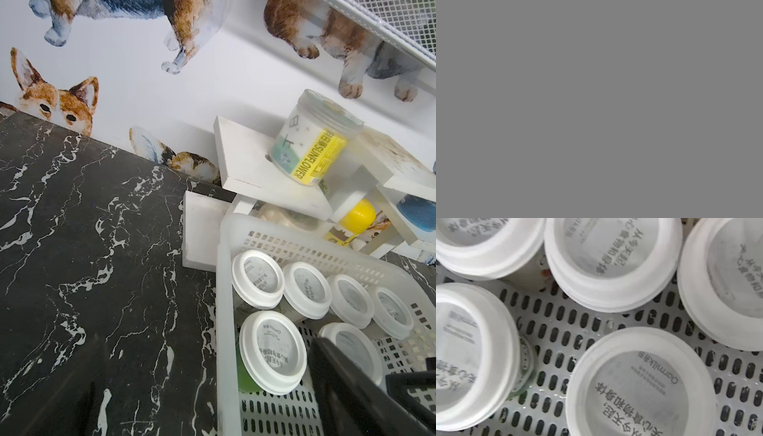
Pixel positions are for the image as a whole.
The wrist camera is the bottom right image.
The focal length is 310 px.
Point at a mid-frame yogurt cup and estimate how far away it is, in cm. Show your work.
Pixel: (642, 407)
Opposite edges: (567, 423), (713, 390)
Size in the image = √((713 - 567)² + (423 - 390)²) = 150 px
Actual size ≈ 7.2 cm
Distance from the camera = focal length · actual size / size in the image = 310 · 7.2 / 150 = 14.9 cm
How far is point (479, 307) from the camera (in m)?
0.158
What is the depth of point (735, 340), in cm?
14.9
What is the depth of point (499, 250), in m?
0.158
